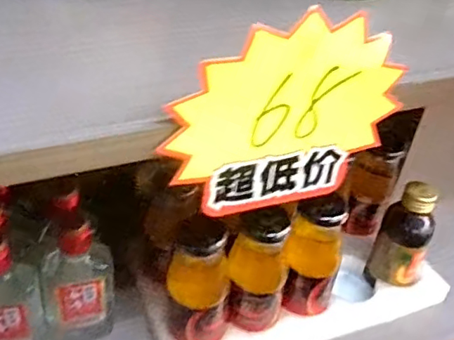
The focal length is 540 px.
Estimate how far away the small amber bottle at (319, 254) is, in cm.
47.5
